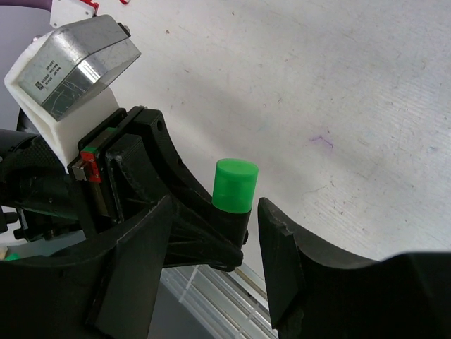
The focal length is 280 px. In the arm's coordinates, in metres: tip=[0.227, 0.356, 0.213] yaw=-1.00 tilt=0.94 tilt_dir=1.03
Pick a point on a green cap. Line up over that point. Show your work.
Green cap: at (235, 178)
Where the gripper would land: (239, 197)
Offset right in the picture: about 0.001 m
Offset up in the picture: about 0.012 m
Picture right, in the arm's axes = (cos(yaw), sin(yaw)) = (cos(-1.00), sin(-1.00)) = (0.540, -0.841)
Picture up, in the arm's axes = (-sin(yaw), cos(yaw)) = (0.841, 0.540)
Move = offset right * picture right + offset up * picture up = 0.001 * (0.540, -0.841) + 0.012 * (0.841, 0.540) = (0.011, 0.006) m
Target = tip + move = (0.227, 0.356) + (0.011, 0.006) = (0.238, 0.362) m
Length of the move = sqrt(0.011^2 + 0.006^2) = 0.013 m
Already lined up (within 0.02 m)? 0.013 < 0.02, so yes
